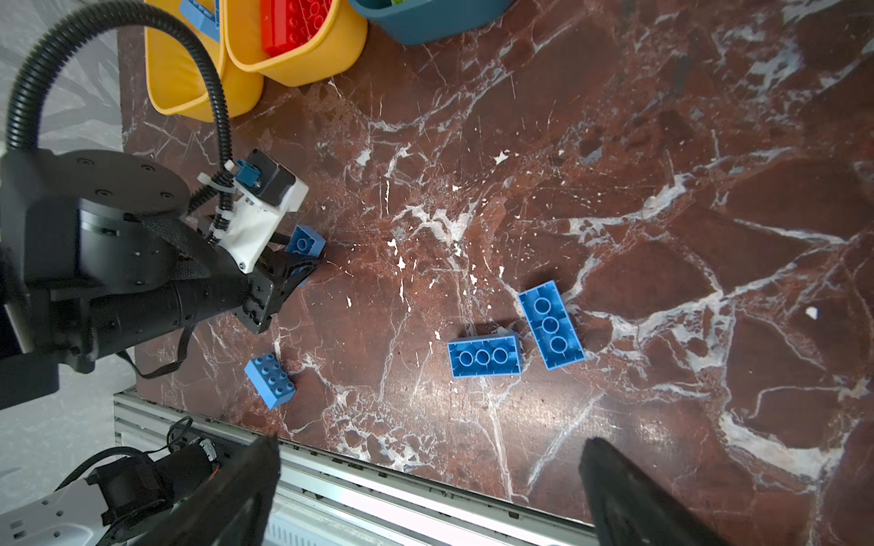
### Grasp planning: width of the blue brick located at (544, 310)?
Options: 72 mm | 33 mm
33 mm

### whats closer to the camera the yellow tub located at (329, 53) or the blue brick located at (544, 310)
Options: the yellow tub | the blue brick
the blue brick

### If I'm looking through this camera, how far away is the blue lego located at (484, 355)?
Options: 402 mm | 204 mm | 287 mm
287 mm

